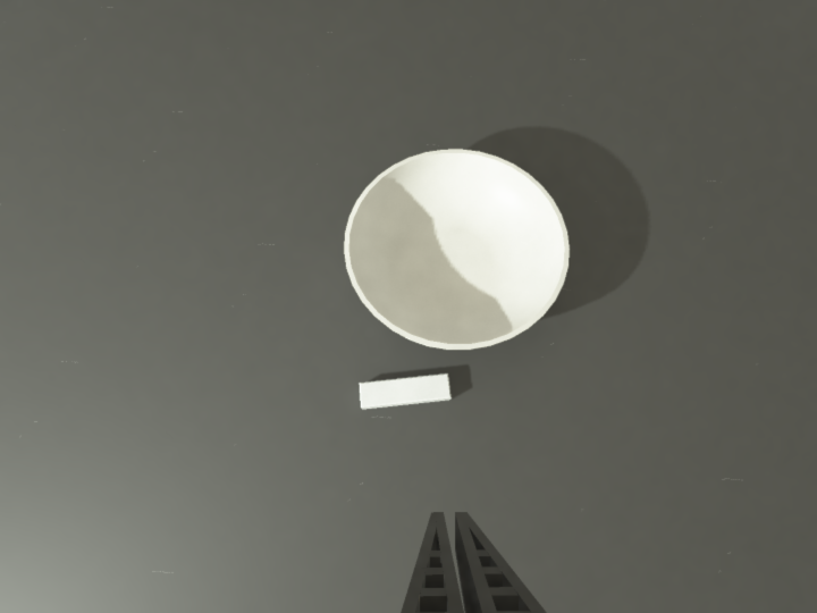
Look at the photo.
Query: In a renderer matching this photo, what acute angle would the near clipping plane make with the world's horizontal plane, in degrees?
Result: Approx. 21 degrees.
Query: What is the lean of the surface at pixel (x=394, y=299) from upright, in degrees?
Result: Approx. 55 degrees.
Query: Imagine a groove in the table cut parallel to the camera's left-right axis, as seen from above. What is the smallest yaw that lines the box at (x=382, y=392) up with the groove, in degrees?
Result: Approx. 6 degrees.
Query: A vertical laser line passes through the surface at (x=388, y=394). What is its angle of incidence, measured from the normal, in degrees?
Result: Approx. 0 degrees.
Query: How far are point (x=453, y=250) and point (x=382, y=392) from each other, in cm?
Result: Approx. 11 centimetres.
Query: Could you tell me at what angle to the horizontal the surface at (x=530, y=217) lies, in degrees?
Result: Approx. 51 degrees.
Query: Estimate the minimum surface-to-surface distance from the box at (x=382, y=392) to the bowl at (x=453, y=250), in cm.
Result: Approx. 2 centimetres.
